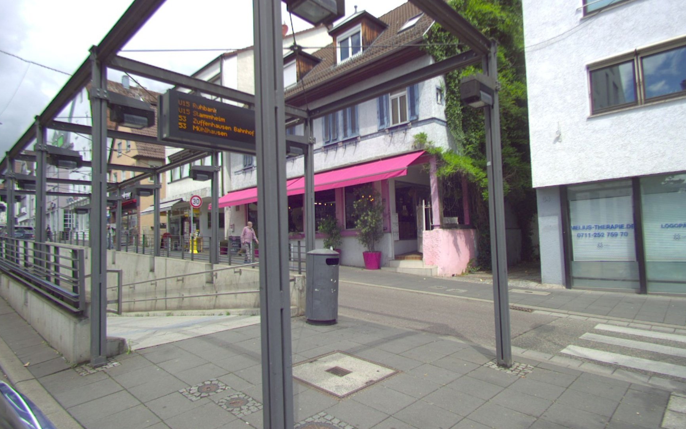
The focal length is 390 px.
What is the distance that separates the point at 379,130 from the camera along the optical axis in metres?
14.2

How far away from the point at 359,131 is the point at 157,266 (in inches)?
331

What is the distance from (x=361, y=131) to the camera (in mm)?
14702

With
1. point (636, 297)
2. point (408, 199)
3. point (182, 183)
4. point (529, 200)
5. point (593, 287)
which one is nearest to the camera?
point (636, 297)

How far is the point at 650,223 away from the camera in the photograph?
8.86m

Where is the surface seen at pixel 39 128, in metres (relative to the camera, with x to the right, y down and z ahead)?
(-4.74, -1.30, 6.15)

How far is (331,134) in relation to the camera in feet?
51.6

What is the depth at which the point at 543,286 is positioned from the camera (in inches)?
379

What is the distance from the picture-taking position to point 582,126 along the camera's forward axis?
375 inches

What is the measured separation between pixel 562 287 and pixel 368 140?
7907mm

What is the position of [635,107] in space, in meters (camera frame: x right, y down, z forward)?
(6.54, -2.32, 8.80)

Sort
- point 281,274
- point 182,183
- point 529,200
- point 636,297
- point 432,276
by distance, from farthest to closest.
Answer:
point 182,183 > point 529,200 > point 281,274 > point 432,276 > point 636,297

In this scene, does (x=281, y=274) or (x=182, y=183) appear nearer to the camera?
(x=281, y=274)

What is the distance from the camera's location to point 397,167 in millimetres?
11845

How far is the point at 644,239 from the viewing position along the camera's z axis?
8.79 m

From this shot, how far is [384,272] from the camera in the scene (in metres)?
12.3

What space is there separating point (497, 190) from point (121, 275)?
11070mm

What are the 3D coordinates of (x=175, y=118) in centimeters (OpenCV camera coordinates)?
(-192, -106, 452)

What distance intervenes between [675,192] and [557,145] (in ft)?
8.45

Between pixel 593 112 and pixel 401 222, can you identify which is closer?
pixel 593 112

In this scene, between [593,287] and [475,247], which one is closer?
[593,287]

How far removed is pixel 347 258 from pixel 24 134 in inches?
412

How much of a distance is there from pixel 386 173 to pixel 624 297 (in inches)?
262
